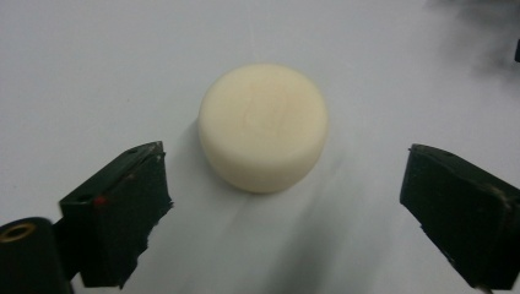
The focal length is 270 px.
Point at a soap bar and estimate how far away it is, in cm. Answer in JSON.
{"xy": [264, 125], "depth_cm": 12.1}
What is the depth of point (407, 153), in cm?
15.9
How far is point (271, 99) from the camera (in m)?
0.128
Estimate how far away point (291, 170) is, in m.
0.120
